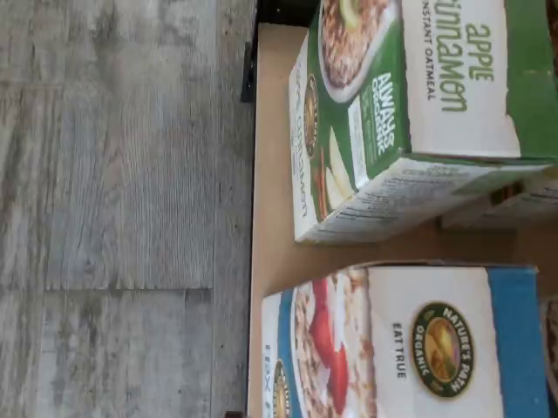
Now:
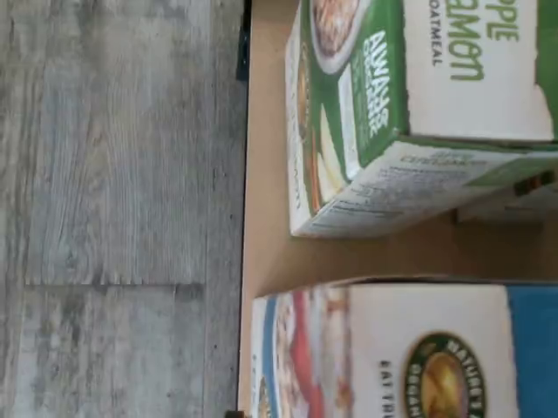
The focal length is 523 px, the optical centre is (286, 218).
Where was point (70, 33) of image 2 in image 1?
[87, 58]
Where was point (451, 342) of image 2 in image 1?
[446, 310]
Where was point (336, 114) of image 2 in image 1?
[346, 135]
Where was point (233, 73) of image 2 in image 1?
[237, 96]
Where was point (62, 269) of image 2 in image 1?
[80, 275]
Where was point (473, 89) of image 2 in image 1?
[459, 118]
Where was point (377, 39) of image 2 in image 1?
[384, 79]
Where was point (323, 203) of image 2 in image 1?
[331, 210]
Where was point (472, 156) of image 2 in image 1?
[458, 169]
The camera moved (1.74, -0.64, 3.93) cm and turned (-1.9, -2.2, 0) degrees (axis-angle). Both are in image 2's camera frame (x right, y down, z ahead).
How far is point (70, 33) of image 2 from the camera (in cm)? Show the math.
Same point in image 1: (87, 58)
Lens distortion: small
Without the rotation = (87, 58) rotated by (1.9, 2.2, 0) degrees = (108, 41)
Parallax in x = 108 − 70 = 38 px
Pixels from centre = 108 − 286 = -178 px
Depth = (focal length × move right − pixels from centre × move ahead) / parallax = (523 × 1.74 − (-178) × 3.93) / 38 = (910.02 − (-699.54)) / 38 = 1609.56 / 38 = 42.4 cm
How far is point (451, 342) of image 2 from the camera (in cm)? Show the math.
Same point in image 1: (446, 310)
Lens distortion: small
Without the rotation = (446, 310) rotated by (1.9, 2.2, 0) degrees = (467, 293)
Parallax in y = 293 − 342 = -49 px
Pixels from centre = 293 − 218 = 75 px
Depth = (focal length × move down − pixels from centre × move ahead) / parallax = (523 × (-0.64) − 75 × 3.93) / (-49) = (-334.72 − 294.75) / (-49) = -629.47 / (-49) = 12.8 cm
